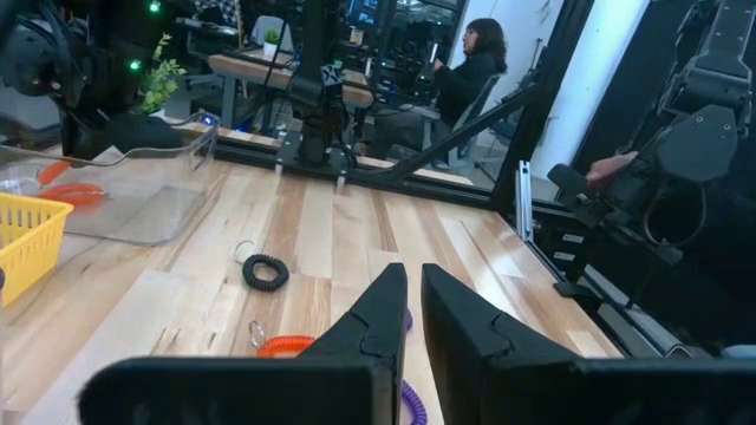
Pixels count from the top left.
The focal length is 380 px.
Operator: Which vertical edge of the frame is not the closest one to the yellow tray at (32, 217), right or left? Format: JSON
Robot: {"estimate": "right"}
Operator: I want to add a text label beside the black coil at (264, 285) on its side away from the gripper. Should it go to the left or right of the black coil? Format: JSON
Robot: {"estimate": "left"}
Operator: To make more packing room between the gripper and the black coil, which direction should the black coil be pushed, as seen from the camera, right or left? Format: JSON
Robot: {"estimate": "left"}
